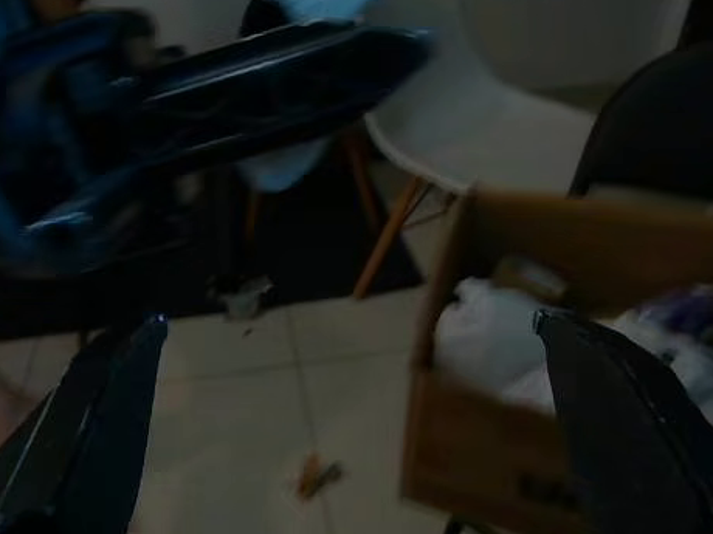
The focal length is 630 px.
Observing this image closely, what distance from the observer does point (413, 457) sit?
53.7cm

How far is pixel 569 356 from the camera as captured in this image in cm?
10.3

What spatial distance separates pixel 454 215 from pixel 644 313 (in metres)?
0.20

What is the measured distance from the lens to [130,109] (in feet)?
0.45

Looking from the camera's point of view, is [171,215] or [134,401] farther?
[171,215]

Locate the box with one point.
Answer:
[506,449]

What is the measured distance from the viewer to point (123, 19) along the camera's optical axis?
135 mm

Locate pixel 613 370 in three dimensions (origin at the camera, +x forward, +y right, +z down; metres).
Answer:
(0.089, 0.034, 0.014)

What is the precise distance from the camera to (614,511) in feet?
0.29

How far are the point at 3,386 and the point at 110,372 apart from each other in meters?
0.96

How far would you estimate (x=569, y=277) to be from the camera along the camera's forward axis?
26.49 inches

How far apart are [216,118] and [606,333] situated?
9.5 centimetres

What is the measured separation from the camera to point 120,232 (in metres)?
0.15

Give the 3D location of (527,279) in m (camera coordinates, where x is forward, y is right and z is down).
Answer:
(0.662, 0.173, 0.011)

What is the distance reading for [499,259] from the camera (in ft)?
2.26

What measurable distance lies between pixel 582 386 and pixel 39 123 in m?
0.12

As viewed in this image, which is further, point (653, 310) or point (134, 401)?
point (653, 310)

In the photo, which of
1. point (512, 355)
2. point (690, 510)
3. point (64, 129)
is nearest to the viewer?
point (690, 510)
